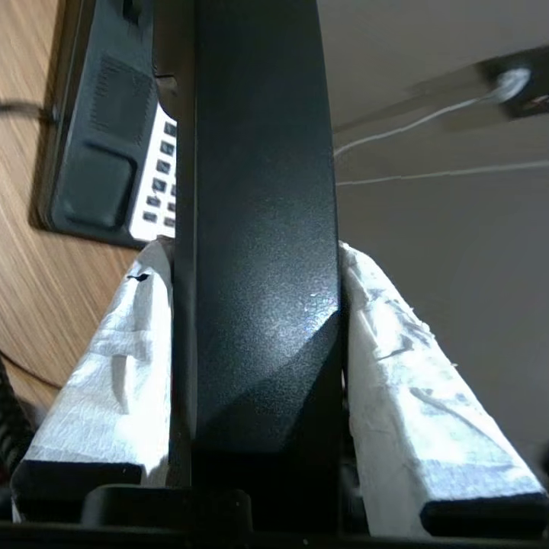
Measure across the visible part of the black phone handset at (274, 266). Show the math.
Actual size ≈ 2.9 cm
Opposite edges: (195, 266), (337, 266)
Size in the image = 337 - 195 = 142 px
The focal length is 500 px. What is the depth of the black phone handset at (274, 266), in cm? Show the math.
Distance from the camera = focal length × actual size / size in the image = 500 × 2.9 / 142 = 10.2 cm
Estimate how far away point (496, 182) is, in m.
0.912
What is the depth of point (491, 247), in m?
0.905
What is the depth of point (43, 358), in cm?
38.1
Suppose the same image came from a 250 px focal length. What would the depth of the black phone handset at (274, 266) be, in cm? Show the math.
Distance from the camera = focal length × actual size / size in the image = 250 × 2.9 / 142 = 5.1 cm
